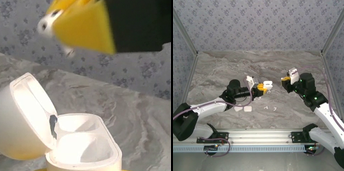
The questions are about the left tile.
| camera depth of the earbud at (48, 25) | 5.4 inches. |
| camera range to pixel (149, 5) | 5.3 inches. |
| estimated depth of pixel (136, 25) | 5.4 inches. |
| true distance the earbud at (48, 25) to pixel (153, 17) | 2.2 inches. |
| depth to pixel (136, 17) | 5.4 inches. |
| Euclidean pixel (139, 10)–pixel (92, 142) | 3.3 inches. |
